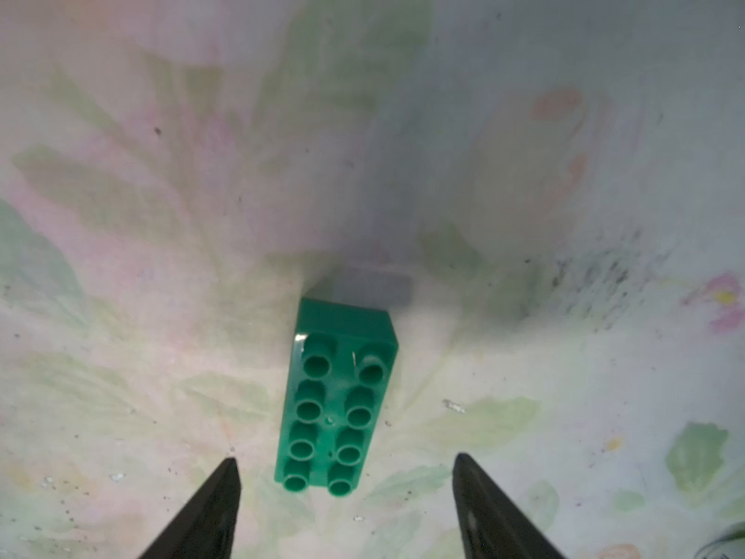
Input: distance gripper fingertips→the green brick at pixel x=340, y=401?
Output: Close to 0.018 metres.
